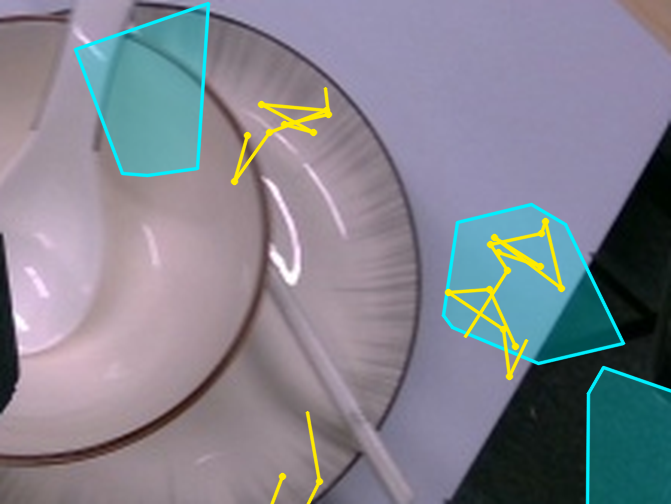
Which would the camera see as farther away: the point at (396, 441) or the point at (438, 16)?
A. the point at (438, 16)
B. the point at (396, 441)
A
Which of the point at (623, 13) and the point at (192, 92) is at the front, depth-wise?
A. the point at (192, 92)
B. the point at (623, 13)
A
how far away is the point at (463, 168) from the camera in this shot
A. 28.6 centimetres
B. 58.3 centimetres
A
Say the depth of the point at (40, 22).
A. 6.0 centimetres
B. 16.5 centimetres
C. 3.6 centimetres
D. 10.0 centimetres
B
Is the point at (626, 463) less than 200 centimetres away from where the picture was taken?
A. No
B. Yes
B
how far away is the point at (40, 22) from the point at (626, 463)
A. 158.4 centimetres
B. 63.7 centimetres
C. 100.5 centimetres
C
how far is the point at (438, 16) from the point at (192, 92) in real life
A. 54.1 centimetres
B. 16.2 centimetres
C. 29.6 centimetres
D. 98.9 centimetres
B
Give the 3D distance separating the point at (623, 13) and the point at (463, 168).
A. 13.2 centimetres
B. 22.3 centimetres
A
